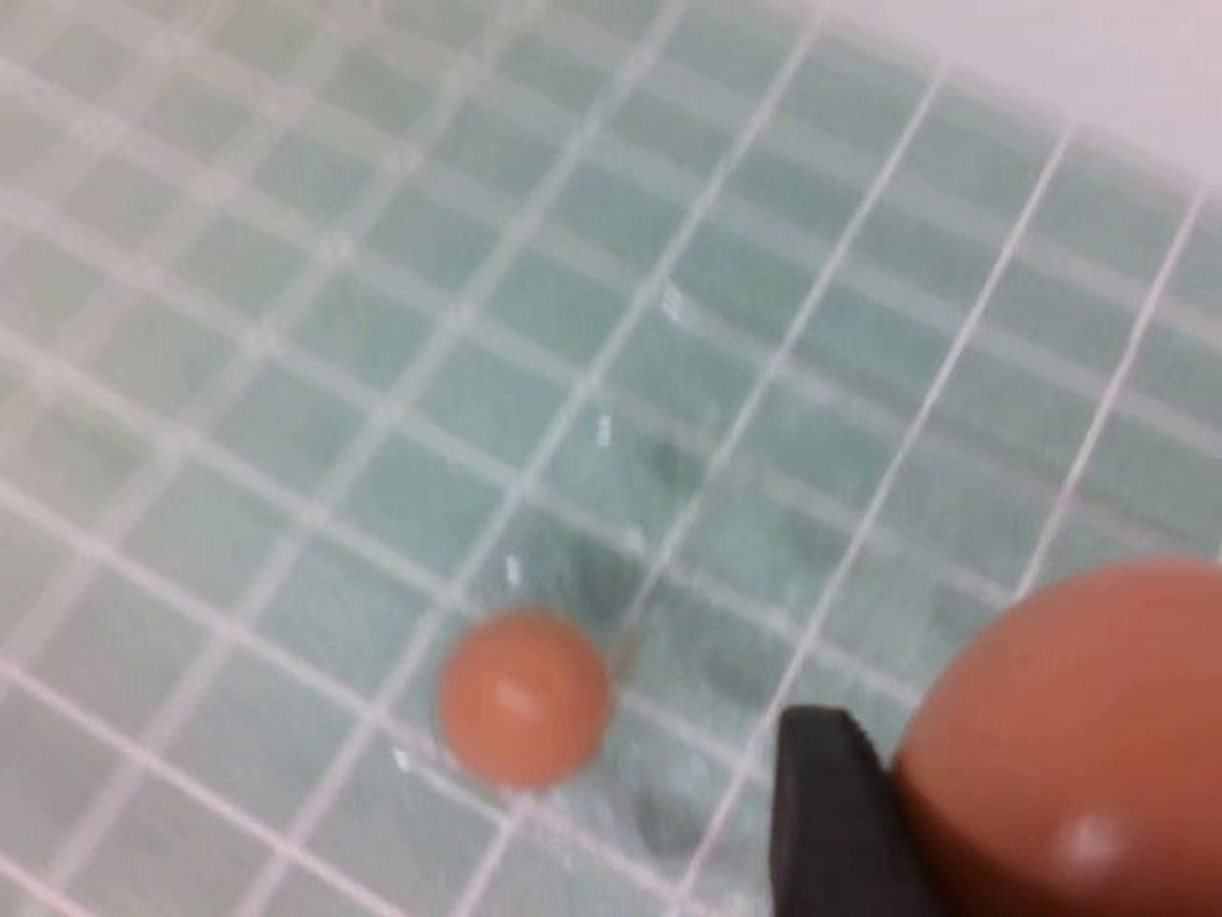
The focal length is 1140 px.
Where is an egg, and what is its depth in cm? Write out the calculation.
Pixel: (524, 692)
Endpoints: (525, 608), (525, 788)
Size in the image = 788 − 608 = 180 px
True size ≈ 4.4 cm
Distance = focal length × true size ÷ size in the image = 1140 × 4.4 ÷ 180 = 27.9 cm
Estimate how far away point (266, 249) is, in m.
0.37
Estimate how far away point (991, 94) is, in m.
0.41
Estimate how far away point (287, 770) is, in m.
0.31
